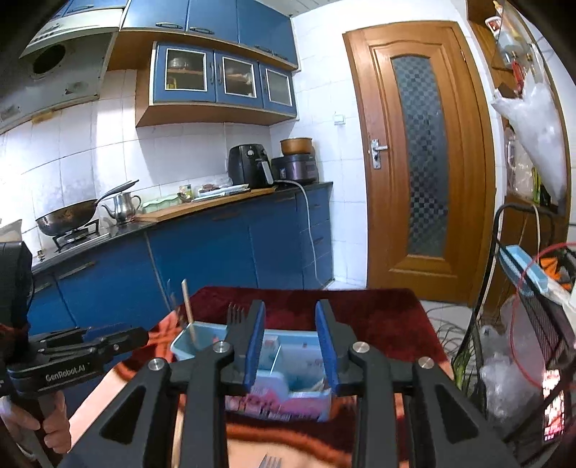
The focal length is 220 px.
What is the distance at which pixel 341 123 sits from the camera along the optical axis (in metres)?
1.29

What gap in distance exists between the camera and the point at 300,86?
134.4 centimetres

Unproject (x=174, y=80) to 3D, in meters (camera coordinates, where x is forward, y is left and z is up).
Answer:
(0.730, 0.558, 0.831)

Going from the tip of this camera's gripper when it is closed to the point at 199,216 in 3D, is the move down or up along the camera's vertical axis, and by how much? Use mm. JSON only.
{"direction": "up", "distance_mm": 165}

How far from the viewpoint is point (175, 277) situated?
2.473 ft

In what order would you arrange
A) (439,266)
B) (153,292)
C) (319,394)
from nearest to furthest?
1. (319,394)
2. (153,292)
3. (439,266)

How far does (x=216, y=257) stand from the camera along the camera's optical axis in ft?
2.92

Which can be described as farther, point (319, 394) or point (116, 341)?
point (319, 394)

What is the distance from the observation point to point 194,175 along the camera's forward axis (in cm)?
123.9

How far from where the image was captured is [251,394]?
205mm

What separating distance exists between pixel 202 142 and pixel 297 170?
2.154 feet

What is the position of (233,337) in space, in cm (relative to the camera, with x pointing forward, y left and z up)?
(8.5, 2.3, -3.7)

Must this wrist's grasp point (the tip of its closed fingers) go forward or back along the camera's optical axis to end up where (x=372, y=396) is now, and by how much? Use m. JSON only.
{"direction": "back", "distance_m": 0.077}

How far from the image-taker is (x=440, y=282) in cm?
117.3

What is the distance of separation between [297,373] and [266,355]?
4.8 cm

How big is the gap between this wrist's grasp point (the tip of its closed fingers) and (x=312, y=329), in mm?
285

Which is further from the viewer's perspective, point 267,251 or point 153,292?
point 267,251

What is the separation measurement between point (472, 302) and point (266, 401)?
152.6 centimetres

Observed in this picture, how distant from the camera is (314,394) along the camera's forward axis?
193 millimetres

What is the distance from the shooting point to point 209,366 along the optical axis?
0.215 feet

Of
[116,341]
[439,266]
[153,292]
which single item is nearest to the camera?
[116,341]

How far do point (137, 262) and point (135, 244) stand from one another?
6.3 centimetres

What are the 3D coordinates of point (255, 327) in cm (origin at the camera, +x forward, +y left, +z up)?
(9.3, 1.5, -3.4)

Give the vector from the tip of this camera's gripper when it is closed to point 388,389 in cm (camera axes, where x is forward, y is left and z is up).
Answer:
(-7.6, -3.0, -0.7)

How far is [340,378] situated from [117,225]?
1.20 m

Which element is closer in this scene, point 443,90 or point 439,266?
point 443,90

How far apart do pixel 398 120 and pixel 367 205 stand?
58.3 cm
